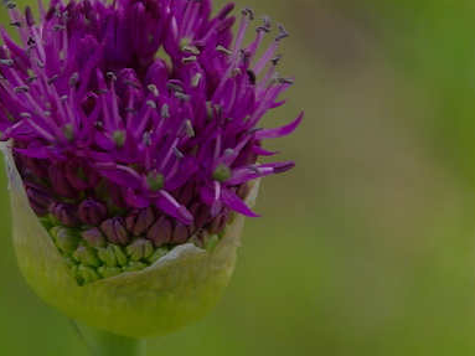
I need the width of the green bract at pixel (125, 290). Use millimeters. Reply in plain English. Around 28 mm across.
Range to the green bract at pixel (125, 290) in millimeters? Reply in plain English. It's about 178 mm away.
